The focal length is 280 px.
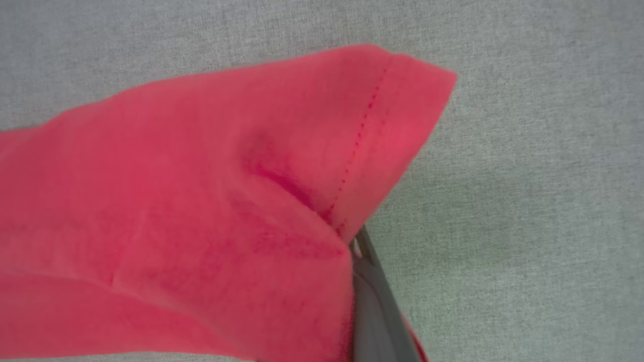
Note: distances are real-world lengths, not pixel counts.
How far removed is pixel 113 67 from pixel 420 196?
0.633ft

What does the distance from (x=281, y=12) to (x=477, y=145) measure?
0.13m

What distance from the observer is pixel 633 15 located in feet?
0.45

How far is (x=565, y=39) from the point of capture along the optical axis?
0.462 ft

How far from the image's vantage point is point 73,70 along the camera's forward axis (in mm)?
168

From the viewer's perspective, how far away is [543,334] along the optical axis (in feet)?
0.47

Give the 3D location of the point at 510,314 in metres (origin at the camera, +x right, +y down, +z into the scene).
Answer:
(0.100, 0.071, 0.145)

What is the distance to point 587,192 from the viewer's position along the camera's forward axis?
5.43 inches

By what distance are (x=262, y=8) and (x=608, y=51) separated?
7.56 inches

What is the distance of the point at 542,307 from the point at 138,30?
27.6cm

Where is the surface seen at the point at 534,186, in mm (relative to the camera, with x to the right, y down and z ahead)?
(110, 3, 141)

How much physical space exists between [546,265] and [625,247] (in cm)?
4.2

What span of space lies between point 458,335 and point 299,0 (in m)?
0.20

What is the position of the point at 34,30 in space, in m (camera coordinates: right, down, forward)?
(-0.187, -0.098, 0.175)

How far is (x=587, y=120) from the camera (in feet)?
0.45

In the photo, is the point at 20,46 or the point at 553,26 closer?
the point at 553,26

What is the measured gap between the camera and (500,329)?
146 mm

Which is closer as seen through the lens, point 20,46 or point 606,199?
point 606,199

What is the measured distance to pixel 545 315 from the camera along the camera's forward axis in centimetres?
14.3

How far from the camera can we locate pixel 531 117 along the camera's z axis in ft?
0.47

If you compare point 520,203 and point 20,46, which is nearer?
point 520,203
